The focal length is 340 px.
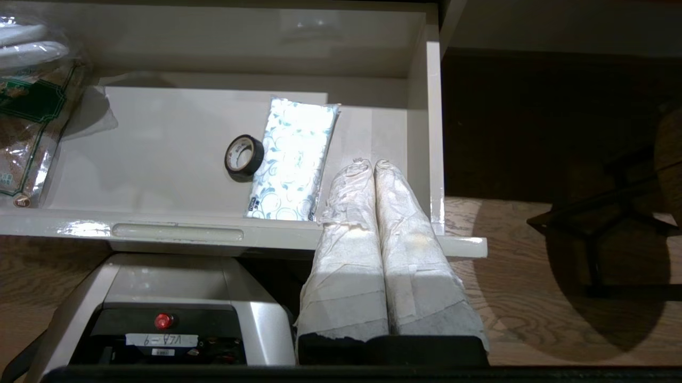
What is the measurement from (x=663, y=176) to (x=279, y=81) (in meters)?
0.60

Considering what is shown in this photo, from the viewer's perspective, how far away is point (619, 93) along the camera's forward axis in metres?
0.99

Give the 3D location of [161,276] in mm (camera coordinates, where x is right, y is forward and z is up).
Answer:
(-335, 630, -152)

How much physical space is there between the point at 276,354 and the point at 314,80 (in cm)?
47.4

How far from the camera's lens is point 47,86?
538mm

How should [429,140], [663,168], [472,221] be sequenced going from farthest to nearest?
[472,221], [663,168], [429,140]

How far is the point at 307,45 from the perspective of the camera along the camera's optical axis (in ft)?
1.63

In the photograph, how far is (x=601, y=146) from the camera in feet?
3.11

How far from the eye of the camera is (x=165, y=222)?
31.9 centimetres

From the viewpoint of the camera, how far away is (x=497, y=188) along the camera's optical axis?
917 mm

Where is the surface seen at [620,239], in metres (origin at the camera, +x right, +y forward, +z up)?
(0.737, 0.907, -0.121)

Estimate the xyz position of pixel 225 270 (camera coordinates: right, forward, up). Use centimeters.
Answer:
(-21.6, 63.0, -14.1)

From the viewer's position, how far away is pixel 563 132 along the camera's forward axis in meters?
0.96

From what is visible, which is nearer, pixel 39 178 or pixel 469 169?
pixel 39 178

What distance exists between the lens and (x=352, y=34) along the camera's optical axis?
1.539ft

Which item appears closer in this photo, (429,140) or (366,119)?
(429,140)

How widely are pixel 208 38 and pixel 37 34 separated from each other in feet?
0.72

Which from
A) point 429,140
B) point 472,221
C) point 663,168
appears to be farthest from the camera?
point 472,221

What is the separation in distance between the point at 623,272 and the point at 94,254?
4.512 feet

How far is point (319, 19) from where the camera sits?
1.446 feet

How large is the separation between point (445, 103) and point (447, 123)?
6.3 centimetres

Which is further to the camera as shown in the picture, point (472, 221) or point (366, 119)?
point (472, 221)

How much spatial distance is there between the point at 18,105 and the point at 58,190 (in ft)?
0.46
